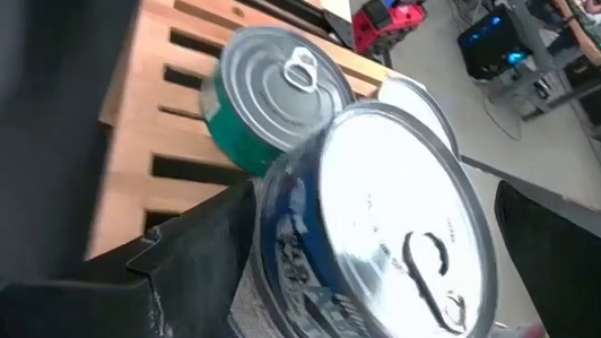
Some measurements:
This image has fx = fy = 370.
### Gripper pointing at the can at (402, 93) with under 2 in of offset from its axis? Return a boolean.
true

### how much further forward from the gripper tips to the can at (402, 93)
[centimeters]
16.8 cm or so.

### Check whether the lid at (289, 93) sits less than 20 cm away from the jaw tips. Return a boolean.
true

